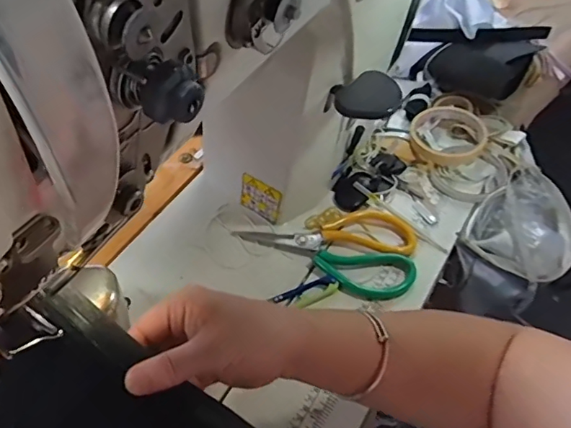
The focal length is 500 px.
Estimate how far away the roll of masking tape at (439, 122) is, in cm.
63.3
